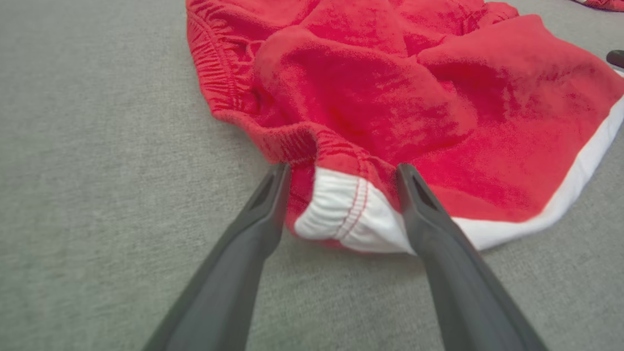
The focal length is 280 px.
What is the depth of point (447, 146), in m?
0.154
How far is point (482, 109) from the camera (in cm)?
16.8
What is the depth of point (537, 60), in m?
0.171
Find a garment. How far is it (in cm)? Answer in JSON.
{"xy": [386, 87], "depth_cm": 13.0}
